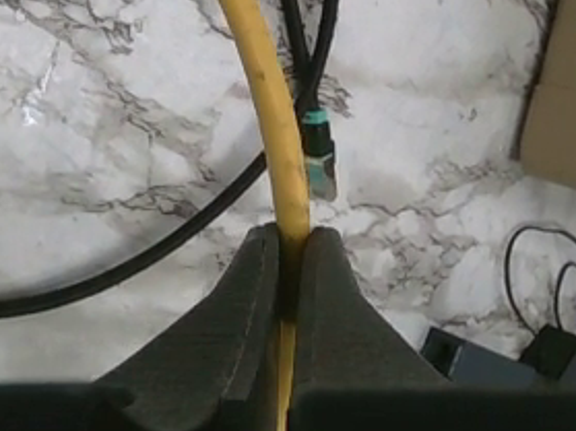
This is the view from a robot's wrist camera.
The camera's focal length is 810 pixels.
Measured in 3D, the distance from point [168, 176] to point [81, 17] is 71 millimeters.
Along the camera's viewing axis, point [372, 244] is 414 millimeters out.
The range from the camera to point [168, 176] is 313 millimeters.
